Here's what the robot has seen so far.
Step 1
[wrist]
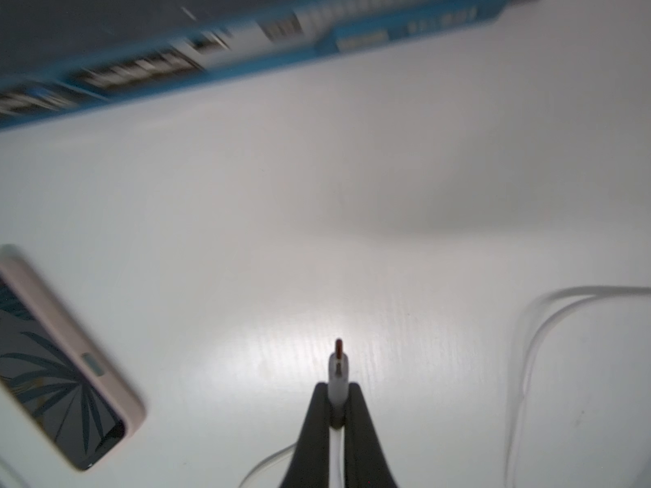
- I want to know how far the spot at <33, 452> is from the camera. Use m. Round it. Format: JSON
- {"value_m": 0.24}
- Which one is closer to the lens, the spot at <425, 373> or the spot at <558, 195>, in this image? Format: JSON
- {"value": "spot at <558, 195>"}
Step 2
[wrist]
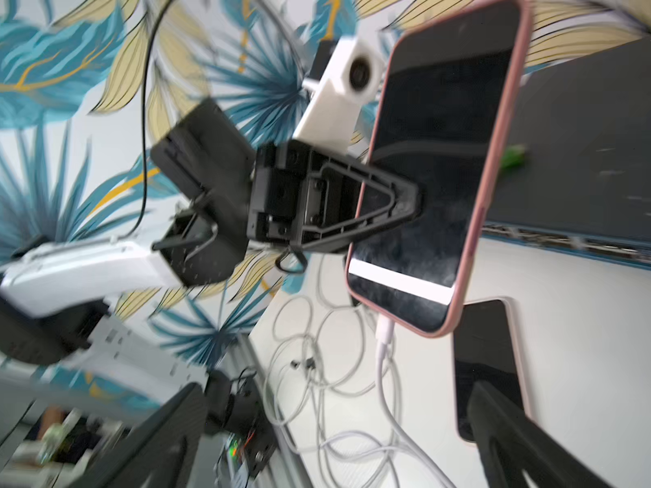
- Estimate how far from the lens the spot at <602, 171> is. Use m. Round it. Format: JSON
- {"value_m": 0.29}
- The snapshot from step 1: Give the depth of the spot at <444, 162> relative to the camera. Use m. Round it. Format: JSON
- {"value_m": 0.15}
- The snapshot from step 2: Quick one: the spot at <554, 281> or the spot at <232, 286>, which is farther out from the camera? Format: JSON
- {"value": "spot at <232, 286>"}
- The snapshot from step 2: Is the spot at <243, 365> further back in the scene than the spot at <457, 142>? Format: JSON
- {"value": true}
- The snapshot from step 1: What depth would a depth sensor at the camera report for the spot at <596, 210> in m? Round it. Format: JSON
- {"value_m": 0.14}
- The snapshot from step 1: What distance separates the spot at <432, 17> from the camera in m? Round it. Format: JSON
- {"value_m": 0.12}
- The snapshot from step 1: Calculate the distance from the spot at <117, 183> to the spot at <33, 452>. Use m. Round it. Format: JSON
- {"value_m": 0.23}
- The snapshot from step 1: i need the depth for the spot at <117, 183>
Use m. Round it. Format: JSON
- {"value_m": 0.19}
